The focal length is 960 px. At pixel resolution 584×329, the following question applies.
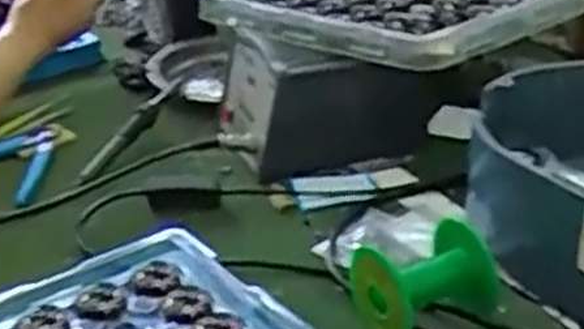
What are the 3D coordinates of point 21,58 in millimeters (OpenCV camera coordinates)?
(-268, -105, 967)

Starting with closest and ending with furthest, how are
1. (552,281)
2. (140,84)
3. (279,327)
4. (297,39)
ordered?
(279,327) → (552,281) → (297,39) → (140,84)

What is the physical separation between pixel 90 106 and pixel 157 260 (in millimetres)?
368

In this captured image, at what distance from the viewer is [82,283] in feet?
2.13

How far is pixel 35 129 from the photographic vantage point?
92.3 centimetres

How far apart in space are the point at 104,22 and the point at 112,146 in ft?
1.18

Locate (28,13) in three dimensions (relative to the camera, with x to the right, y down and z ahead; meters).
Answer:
(-0.260, -0.149, 0.963)

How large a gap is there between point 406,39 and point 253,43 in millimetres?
143

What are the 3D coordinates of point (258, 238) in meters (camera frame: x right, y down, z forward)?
(-0.026, 0.058, 0.761)

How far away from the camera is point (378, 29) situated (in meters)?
0.80

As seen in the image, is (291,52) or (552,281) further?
(291,52)

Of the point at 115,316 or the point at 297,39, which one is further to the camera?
the point at 297,39

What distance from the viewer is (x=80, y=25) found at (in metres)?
1.01

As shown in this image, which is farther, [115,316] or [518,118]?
[518,118]

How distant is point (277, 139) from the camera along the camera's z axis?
2.688 ft

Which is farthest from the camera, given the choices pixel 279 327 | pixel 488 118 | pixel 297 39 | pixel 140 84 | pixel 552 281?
pixel 140 84

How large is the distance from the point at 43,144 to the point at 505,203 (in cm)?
43.3

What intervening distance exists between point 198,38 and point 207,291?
1.555 feet

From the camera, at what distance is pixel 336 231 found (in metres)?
0.74

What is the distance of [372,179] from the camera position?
835mm

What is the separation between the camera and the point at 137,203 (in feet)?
2.58

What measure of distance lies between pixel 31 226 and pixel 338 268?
0.26 m

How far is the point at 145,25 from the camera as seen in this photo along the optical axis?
114.4 centimetres
